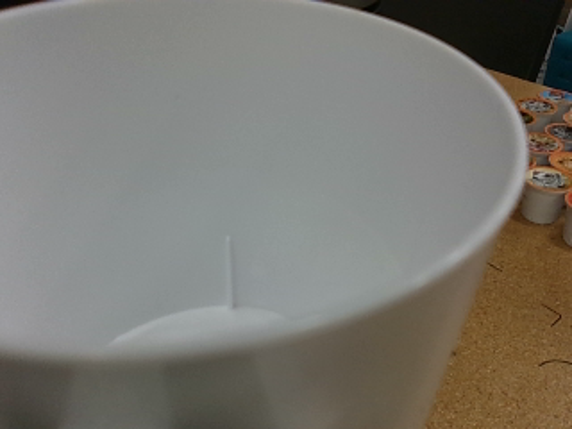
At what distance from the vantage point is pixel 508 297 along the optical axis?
0.474m

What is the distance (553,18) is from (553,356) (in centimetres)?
77.3

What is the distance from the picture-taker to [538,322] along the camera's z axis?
0.449 metres

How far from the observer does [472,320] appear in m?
0.450

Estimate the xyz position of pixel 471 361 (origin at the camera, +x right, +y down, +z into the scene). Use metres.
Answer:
(0.132, 0.111, 0.414)

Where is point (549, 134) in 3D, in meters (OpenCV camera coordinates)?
(0.299, -0.093, 0.647)

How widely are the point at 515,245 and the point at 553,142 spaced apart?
0.169 metres

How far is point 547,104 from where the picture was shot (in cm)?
72.3

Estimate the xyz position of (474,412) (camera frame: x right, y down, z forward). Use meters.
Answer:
(0.123, 0.136, 0.379)

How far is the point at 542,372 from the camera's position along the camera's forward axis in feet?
1.332

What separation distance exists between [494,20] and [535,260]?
583 mm

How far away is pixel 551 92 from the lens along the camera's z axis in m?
0.760

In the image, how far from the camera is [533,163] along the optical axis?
23.22 inches

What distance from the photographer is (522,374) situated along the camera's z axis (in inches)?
15.96

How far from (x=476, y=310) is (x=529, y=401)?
0.301 feet

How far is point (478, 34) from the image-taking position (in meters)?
0.938
